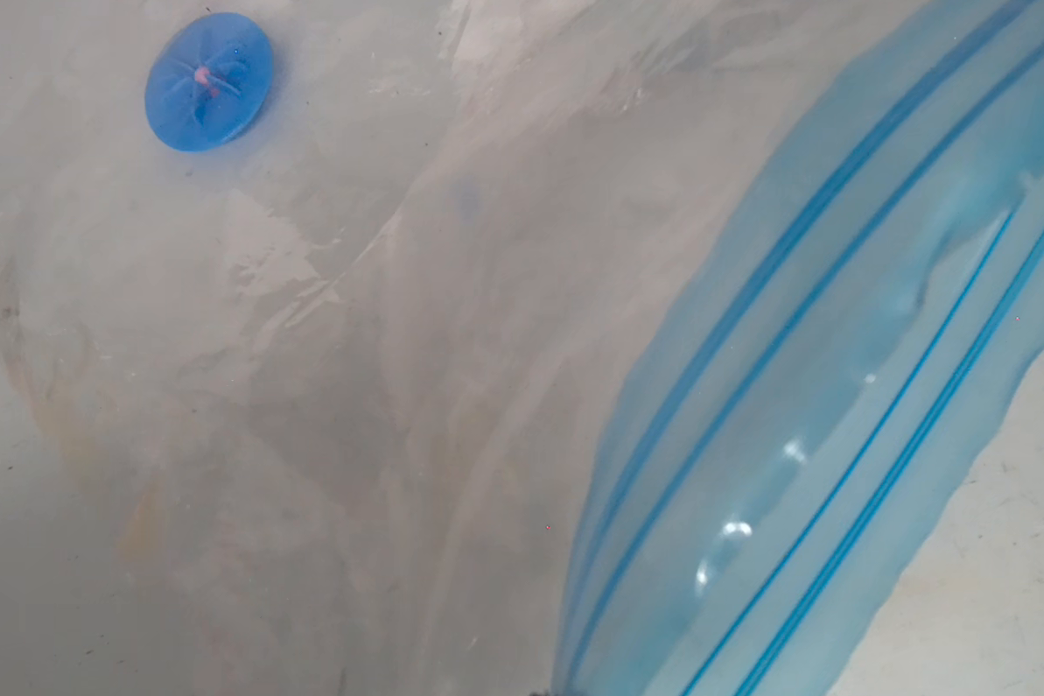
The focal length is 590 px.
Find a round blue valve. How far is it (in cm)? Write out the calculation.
Position in the image: (210, 78)
Edge pixels: (165, 143), (254, 24)
Size in the image = √((254 - 165)² + (143 - 24)²) = 149 px
Physical size ≈ 5.6 cm
Depth = focal length · physical size / size in the image = 590 · 5.6 / 149 = 22.2 cm
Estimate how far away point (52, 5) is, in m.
0.26
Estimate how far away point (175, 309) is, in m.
0.21
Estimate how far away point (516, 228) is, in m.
0.19
